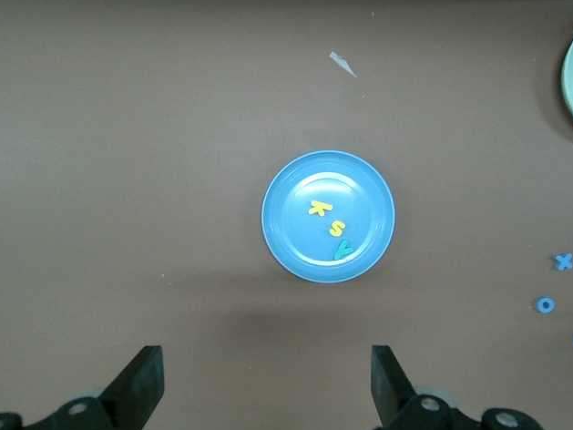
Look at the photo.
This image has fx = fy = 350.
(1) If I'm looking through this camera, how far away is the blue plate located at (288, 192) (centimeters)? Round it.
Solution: about 54 centimeters
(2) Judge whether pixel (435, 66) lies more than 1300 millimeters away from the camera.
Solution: no
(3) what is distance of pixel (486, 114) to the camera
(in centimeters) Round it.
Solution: about 54 centimeters
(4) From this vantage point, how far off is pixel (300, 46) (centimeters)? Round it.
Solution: about 54 centimeters
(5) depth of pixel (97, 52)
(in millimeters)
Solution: about 542 millimeters
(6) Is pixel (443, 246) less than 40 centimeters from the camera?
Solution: no
